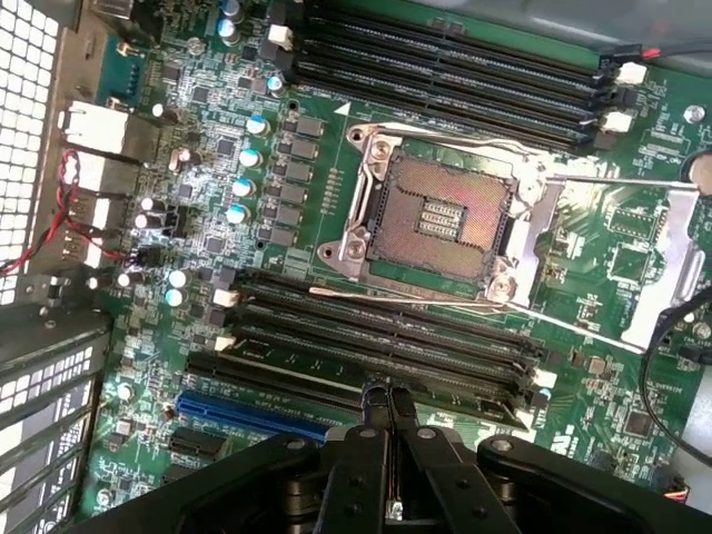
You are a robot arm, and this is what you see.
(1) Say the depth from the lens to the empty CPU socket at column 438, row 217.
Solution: Approximately 20.2 centimeters.
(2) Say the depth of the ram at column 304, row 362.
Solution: Approximately 19.5 centimeters.
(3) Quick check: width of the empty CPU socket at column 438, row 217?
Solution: That'd be about 5.8 centimeters.
